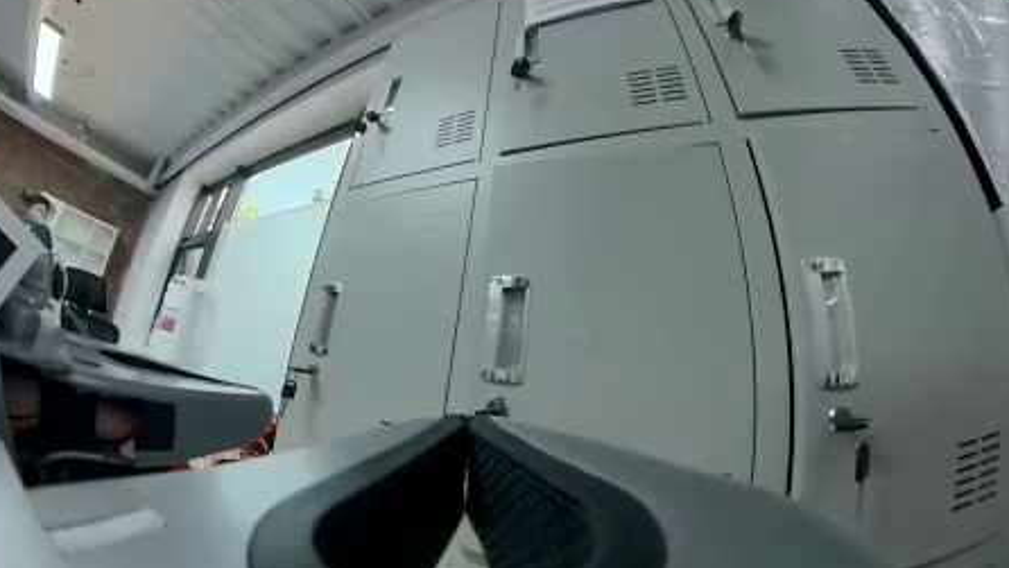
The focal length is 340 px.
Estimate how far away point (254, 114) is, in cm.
220.1
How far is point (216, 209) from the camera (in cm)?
280.4
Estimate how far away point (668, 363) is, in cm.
25.6
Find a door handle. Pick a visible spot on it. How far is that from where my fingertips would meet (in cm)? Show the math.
Where the fingertips would meet: at (450, 410), depth ≈ 10.7 cm
Door handle: at (505, 331), depth ≈ 32.9 cm
Ahead = object depth − fingertip depth = 32.9 − 10.7 = 22.2 cm
Right of the fingertips ≈ 4.0 cm
Down from the fingertips ≈ 2.7 cm
Straight-line distance = √(ahead² + right² + down²) = √(22.2² + 4.0² + 2.7²) = 22.7 cm
